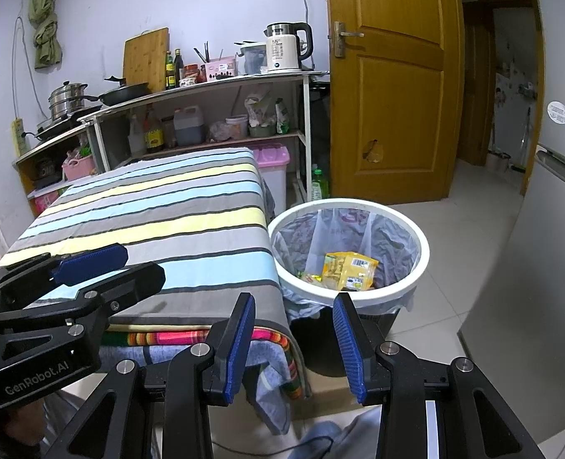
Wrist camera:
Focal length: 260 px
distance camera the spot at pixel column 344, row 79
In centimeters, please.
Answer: approx. 99.9 centimeters
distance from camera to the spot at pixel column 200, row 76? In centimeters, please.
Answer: approx. 114.1 centimeters
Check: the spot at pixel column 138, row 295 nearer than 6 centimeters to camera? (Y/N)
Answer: N
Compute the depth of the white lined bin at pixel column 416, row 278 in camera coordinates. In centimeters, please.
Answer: approx. 26.8 centimeters
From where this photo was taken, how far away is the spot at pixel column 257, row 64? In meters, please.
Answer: approx. 1.058 meters
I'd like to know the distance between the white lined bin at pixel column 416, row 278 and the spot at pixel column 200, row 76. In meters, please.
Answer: approx. 1.375 meters
